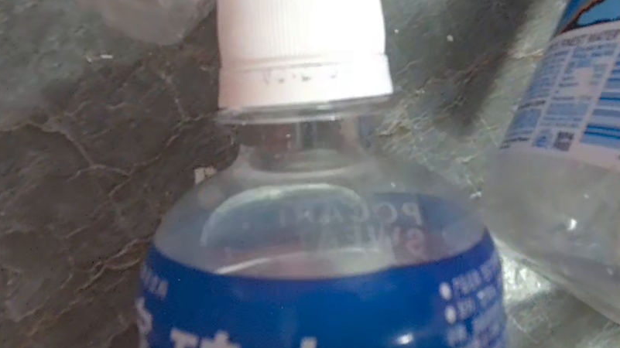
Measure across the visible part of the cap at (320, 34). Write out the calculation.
Real size ≈ 2.8 cm
Edges: (219, 43), (384, 29)
Size in pixels = √((384 − 219)² + (43 − 29)²) = 166 px
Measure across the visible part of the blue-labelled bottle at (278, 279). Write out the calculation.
Real size ≈ 5.3 cm
Edges: (140, 292), (498, 259)
Size in pixels = √((498 − 140)² + (292 − 259)²) = 360 px
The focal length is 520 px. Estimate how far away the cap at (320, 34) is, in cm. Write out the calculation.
Depth = focal length × real size ÷ size in pixels = 520 × 2.8 ÷ 166 = 8.8 cm
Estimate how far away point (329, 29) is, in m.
0.083
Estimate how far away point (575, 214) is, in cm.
9.4
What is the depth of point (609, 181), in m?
0.090
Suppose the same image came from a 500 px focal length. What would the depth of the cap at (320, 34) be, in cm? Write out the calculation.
Depth = focal length × real size ÷ size in pixels = 500 × 2.8 ÷ 166 = 8.4 cm
